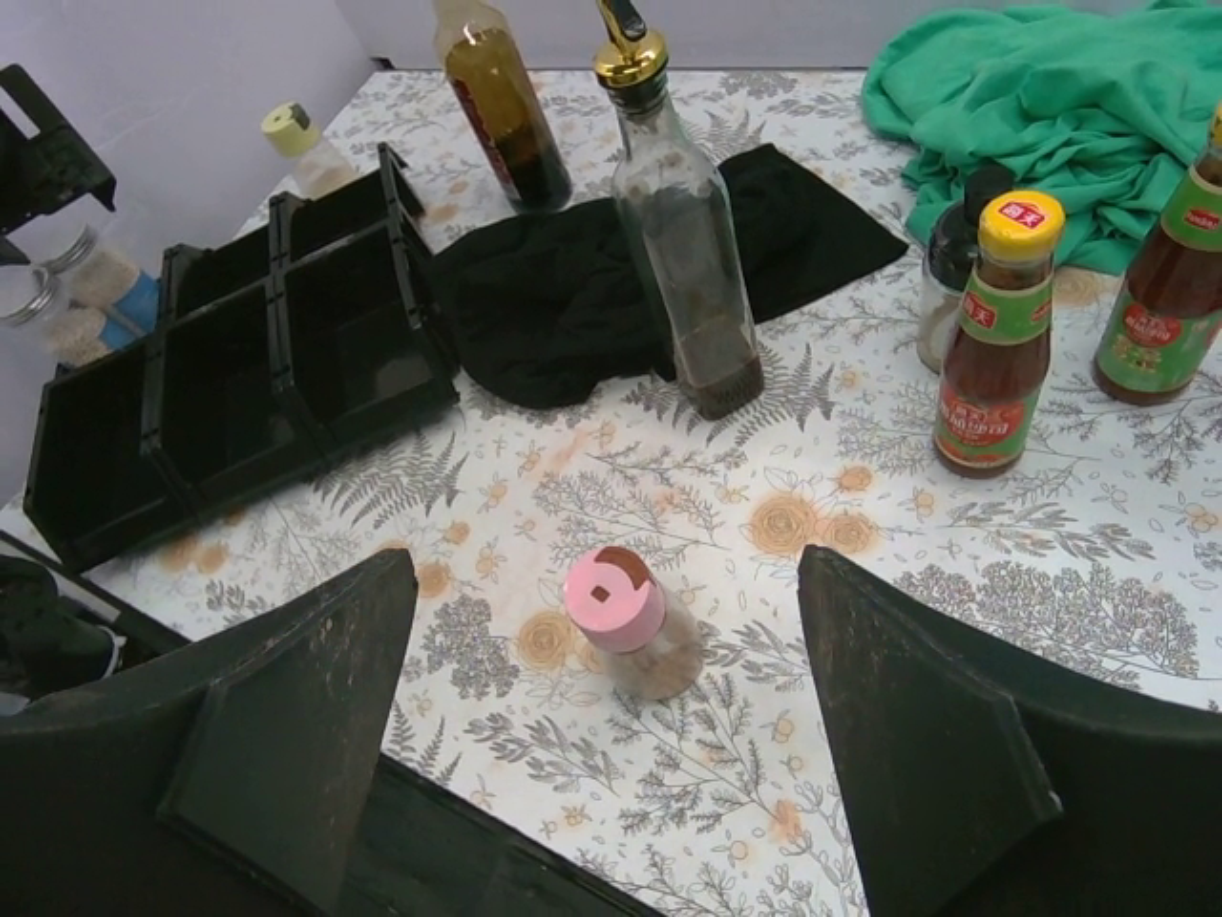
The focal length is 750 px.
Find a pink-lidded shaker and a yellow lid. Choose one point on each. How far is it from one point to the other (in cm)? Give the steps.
Pink-lidded shaker: at (642, 631), depth ≈ 38.0 cm
Yellow lid: at (1020, 220), depth ≈ 32.0 cm
Difference in the image plane ≈ 24.8 cm
Depth difference = 38.0 − 32.0 = 6.0 cm
Straight-line distance = √(difference in the image plane² + depth difference²) = √(24.8² + 6.0²) = 25.5 cm
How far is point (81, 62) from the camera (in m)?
0.74
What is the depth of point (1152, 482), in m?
0.43
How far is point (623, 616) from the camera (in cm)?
37.0
